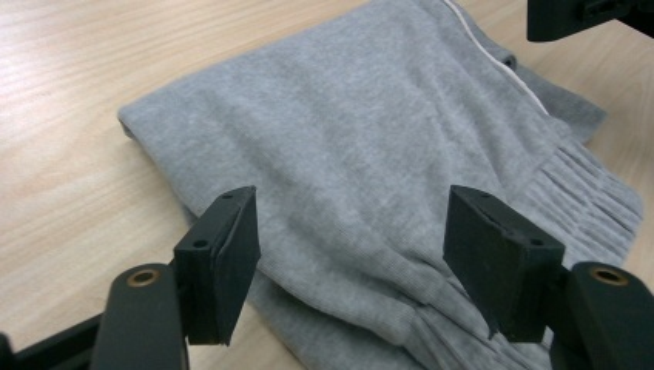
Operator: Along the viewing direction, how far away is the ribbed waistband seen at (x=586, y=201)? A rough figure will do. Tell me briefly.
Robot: Estimated at 182 millimeters.
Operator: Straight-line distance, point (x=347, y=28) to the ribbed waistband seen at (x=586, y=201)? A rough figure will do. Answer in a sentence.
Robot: I get 165 millimeters.
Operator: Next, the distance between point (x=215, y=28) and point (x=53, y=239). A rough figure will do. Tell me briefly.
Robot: ~162 millimeters
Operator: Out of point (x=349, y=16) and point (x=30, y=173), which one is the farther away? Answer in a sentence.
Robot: Point (x=349, y=16) is the more distant one.
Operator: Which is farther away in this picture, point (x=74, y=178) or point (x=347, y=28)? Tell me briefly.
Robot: Point (x=347, y=28).
